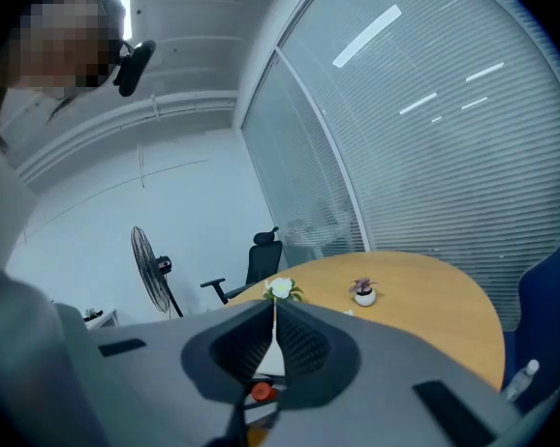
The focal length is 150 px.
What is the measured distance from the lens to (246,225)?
5.694 ft

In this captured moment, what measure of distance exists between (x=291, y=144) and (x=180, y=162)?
1.432 meters

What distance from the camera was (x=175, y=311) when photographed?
49.37 inches

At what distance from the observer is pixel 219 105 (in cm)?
150.0

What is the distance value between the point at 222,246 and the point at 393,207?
1.620m

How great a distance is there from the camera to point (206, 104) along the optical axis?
4.628ft

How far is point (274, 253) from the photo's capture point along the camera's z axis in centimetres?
128.0

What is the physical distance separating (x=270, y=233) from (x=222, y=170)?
106.3cm

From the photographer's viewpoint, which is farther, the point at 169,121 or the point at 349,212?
the point at 169,121

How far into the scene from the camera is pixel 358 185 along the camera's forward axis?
0.719 m

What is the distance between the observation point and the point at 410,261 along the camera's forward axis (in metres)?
0.488

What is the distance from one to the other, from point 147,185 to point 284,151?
1.643 m

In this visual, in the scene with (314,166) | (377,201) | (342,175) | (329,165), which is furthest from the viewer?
(314,166)

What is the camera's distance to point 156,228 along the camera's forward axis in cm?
136.2

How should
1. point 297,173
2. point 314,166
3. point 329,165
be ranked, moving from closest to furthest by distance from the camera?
point 329,165
point 314,166
point 297,173

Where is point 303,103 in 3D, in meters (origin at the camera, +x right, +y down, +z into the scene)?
(0.158, -0.807, 0.810)

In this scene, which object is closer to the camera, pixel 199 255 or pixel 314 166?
pixel 314 166

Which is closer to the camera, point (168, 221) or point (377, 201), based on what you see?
point (377, 201)

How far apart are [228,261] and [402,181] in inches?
67.17

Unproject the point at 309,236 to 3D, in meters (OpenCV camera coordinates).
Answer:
(0.254, 0.112, 1.232)

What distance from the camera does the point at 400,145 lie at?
478 millimetres

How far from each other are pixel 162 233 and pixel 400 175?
208.2 cm

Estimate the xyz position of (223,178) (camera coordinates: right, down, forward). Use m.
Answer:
(-0.709, -0.568, 1.719)
